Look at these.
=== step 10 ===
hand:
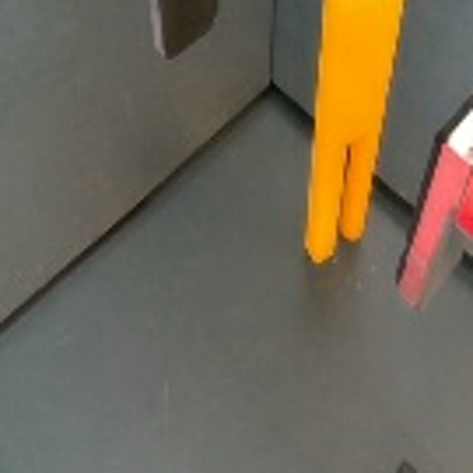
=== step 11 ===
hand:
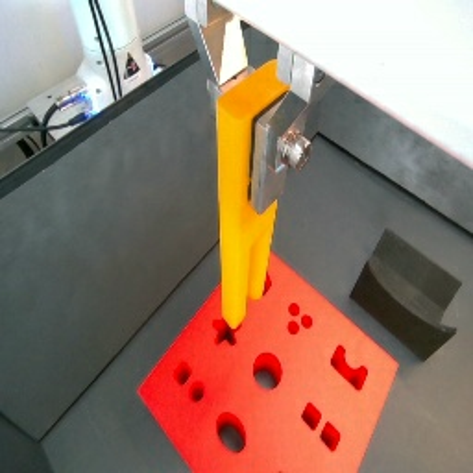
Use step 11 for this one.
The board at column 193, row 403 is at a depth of 34.1 centimetres.
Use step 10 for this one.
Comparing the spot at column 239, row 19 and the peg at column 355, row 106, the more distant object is the spot at column 239, row 19.
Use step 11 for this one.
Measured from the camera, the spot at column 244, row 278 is 20.1 centimetres away.
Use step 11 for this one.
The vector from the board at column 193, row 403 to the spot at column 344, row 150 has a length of 49.0 centimetres.
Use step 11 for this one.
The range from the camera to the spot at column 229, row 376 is 35.6 centimetres.
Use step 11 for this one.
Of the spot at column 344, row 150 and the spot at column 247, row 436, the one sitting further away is the spot at column 344, row 150.
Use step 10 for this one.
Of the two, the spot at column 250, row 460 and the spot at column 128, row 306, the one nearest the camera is the spot at column 250, row 460.
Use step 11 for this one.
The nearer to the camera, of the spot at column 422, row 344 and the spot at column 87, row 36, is the spot at column 422, row 344.
